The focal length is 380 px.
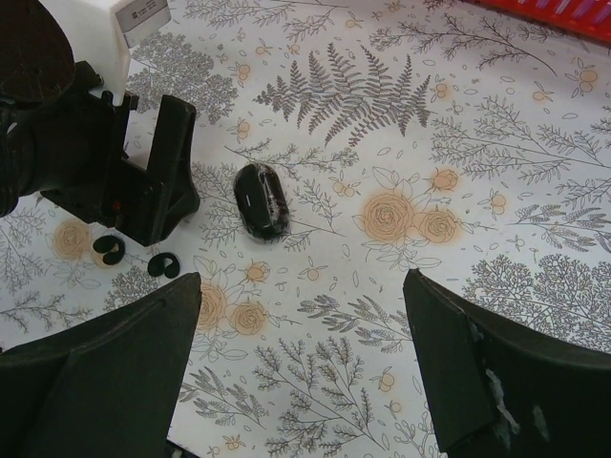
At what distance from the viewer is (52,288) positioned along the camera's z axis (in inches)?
13.47

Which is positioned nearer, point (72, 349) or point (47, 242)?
point (72, 349)

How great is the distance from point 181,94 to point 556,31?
0.339 meters

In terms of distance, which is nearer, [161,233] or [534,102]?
[161,233]

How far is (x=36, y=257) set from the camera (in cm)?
35.1

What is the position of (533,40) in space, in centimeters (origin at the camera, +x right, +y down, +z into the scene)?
(19.6, -16.6, 31.9)

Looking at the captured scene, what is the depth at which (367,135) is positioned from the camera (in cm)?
32.5

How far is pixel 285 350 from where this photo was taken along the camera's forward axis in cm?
30.1

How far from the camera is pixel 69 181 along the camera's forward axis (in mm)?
225

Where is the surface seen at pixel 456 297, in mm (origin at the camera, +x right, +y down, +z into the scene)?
(47, 20, 115)

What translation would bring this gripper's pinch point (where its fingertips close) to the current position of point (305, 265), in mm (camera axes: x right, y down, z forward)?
(1, 8, 162)

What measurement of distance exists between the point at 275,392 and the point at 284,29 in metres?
0.329

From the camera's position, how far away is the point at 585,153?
0.969ft

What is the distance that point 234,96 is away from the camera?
1.155ft

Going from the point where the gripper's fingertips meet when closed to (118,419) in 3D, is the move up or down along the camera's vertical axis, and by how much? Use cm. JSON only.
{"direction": "down", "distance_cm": 2.4}

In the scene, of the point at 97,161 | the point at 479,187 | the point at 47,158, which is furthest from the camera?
the point at 479,187

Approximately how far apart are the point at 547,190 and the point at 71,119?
33.8cm

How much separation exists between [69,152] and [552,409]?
24.5 cm

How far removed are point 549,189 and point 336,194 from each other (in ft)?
0.554

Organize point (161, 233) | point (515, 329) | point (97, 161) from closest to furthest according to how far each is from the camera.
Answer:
point (515, 329) < point (97, 161) < point (161, 233)

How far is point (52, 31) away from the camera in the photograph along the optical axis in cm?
14.8

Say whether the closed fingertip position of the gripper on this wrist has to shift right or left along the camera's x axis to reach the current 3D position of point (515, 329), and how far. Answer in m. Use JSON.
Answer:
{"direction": "right", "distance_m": 0.051}

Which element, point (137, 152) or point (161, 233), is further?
point (137, 152)

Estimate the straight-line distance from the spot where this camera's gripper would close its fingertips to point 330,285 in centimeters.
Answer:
15.9

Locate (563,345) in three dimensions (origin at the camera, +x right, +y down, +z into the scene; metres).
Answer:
(0.055, 0.024, 0.079)

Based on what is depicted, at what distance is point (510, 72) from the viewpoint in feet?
1.040

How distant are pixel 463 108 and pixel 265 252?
8.19 inches
